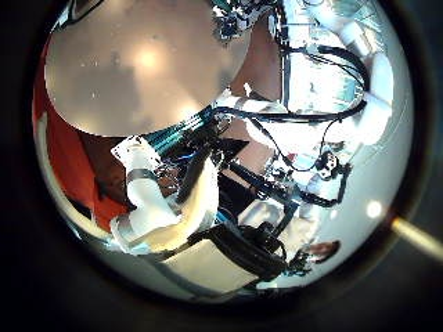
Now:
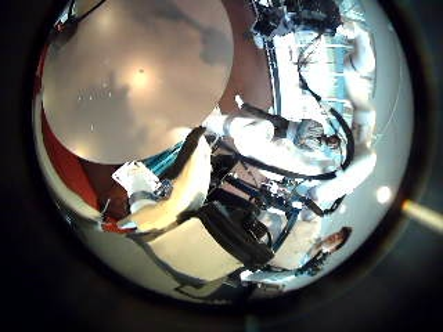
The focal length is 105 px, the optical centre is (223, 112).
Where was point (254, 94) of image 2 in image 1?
[263, 84]
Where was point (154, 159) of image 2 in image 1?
[157, 136]
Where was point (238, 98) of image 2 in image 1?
[247, 86]
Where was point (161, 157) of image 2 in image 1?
[165, 133]
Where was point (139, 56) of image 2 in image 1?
[151, 24]
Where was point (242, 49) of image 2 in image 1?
[256, 37]
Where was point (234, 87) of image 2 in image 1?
[245, 75]
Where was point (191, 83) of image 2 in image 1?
[204, 58]
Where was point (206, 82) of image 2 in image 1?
[220, 59]
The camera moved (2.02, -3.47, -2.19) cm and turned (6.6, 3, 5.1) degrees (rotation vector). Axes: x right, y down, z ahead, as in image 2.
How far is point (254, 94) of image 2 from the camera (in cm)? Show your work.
Same point in image 1: (263, 84)
Lens distortion: small
Without the rotation = (263, 84) rotated by (-6.6, -3, -5.1) degrees = (254, 94)
Shift in x = 254 - 254 = 0 px, too small to triangulate
Estimated depth: about 222.3 cm
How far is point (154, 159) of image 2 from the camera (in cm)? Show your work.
Same point in image 1: (157, 136)
Lens distortion: too large to triangulate
Estimated depth: about 35.7 cm
